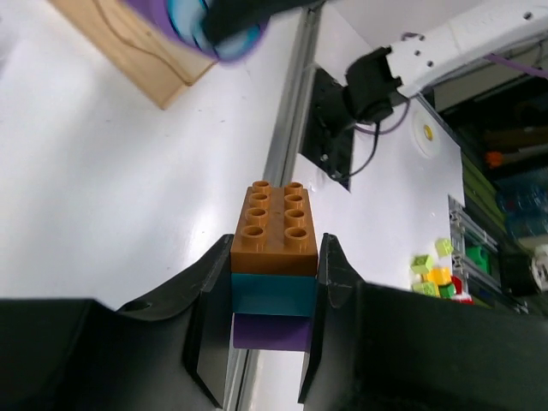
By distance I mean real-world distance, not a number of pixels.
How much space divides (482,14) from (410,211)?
1.307 ft

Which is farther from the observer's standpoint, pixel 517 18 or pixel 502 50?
pixel 502 50

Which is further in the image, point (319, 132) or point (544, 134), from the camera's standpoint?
point (544, 134)

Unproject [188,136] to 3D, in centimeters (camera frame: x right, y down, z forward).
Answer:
(-10.0, -8.5, 39.6)

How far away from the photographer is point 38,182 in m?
0.286

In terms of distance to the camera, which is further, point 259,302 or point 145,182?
point 145,182

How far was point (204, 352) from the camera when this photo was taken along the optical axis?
3.20 inches

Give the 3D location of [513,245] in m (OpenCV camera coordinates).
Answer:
(2.784, 0.427, 3.871)

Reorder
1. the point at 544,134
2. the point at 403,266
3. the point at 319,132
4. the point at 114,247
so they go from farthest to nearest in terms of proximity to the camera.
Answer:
the point at 544,134
the point at 403,266
the point at 319,132
the point at 114,247

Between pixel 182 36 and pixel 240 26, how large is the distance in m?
0.023

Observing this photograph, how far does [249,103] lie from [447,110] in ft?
10.938

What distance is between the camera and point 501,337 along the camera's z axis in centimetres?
3.7

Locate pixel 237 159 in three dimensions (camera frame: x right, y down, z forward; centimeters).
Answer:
(-4.7, -6.3, 43.7)

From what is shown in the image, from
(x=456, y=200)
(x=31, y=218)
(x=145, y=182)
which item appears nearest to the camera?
(x=31, y=218)

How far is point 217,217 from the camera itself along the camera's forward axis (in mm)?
395

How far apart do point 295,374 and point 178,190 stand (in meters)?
0.263

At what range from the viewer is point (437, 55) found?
1.344 ft

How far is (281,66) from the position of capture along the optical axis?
54.4 centimetres

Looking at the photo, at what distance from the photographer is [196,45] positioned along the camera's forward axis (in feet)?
0.438

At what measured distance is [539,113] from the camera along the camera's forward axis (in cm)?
350.4

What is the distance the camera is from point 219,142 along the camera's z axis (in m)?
0.424

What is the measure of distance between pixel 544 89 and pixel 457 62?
351.2 centimetres

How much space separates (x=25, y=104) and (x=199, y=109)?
0.590 ft
